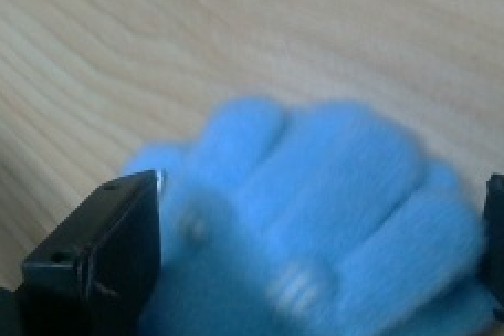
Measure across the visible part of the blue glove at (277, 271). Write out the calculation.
Physical span ≈ 5.8 cm
Edges: (162, 271), (474, 271)
Span in pixels = 474 - 162 = 312 px
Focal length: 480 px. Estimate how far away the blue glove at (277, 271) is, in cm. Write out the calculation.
Distance from the camera = focal length * physical span / span in pixels = 480 * 5.8 / 312 = 8.9 cm
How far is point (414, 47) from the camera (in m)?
0.14
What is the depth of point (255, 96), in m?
0.14
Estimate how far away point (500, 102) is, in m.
0.12
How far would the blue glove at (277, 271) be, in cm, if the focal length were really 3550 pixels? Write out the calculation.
Distance from the camera = focal length * physical span / span in pixels = 3550 * 5.8 / 312 = 66.0 cm
